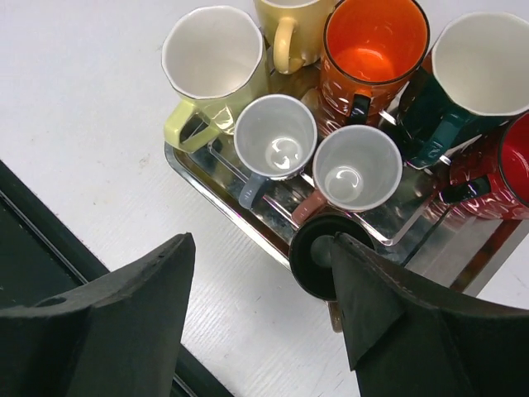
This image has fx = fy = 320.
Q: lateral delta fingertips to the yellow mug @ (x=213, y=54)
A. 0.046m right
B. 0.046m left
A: B
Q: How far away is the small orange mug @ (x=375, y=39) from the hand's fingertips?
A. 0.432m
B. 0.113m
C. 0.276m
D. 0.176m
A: C
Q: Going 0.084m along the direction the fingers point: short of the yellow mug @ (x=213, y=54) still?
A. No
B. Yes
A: B
